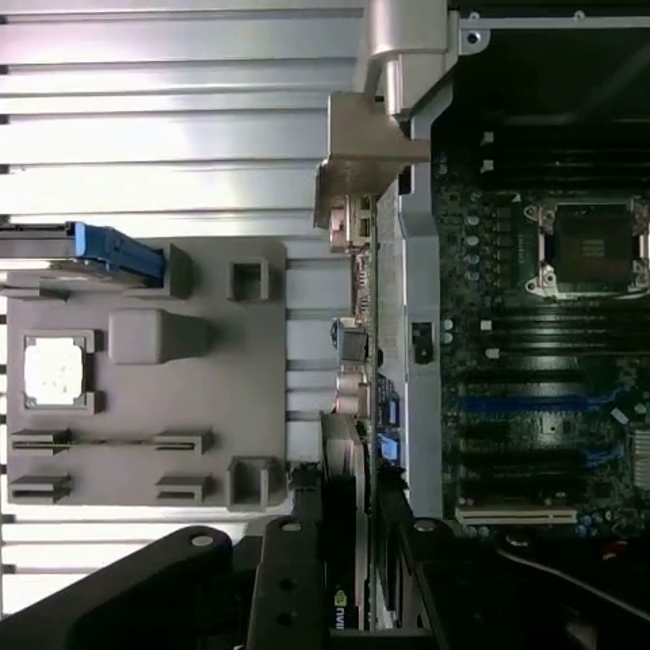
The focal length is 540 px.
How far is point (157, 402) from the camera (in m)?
0.413
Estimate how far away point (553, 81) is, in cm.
33.0
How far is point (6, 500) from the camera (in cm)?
42.2
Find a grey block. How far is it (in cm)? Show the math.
Pixel: (145, 337)
Edges: (158, 309), (158, 363)
Span in the image = 363 - 309 = 54 px
Physical span ≈ 2.8 cm
Distance from the camera = focal length · physical span / span in the image = 540 · 2.8 / 54 = 28.0 cm
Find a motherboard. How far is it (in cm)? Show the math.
Pixel: (596, 256)
Edges: (593, 129), (593, 535)
Span in the image = 535 - 129 = 406 px
Physical span ≈ 30.4 cm
Distance from the camera = focal length · physical span / span in the image = 540 · 30.4 / 406 = 40.4 cm
